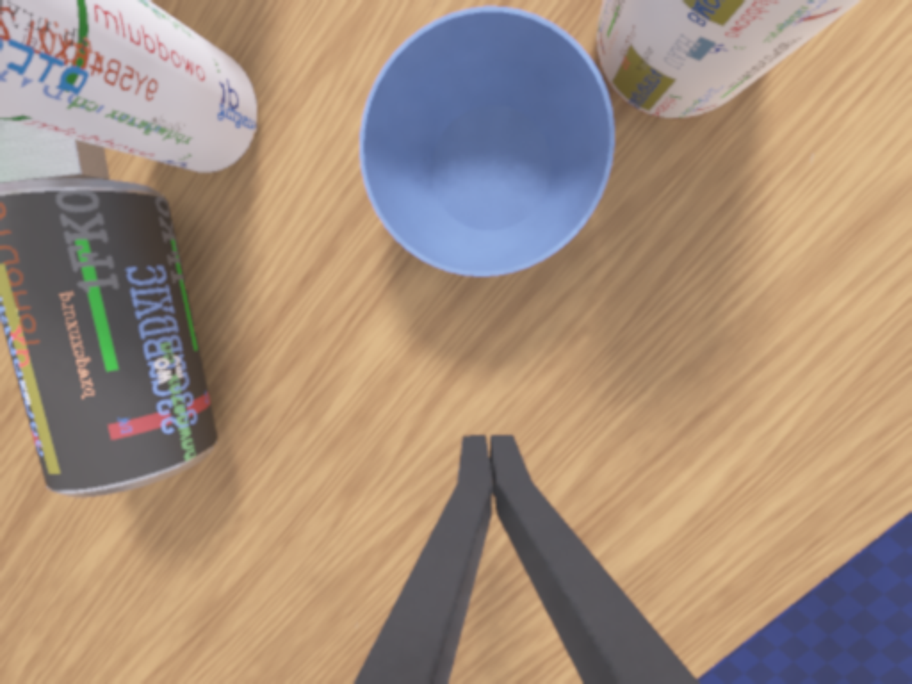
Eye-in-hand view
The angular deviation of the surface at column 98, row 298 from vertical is 47 degrees.
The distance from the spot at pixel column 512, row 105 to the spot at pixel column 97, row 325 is 19 centimetres.
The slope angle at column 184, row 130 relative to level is 90 degrees.
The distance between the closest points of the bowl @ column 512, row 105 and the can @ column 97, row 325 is 9 centimetres.
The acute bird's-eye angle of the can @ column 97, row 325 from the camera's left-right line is 83 degrees.
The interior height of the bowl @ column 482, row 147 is 4 centimetres.
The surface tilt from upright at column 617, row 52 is 0 degrees.
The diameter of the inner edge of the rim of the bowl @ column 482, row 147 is 9 centimetres.
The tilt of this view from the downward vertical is 13 degrees.
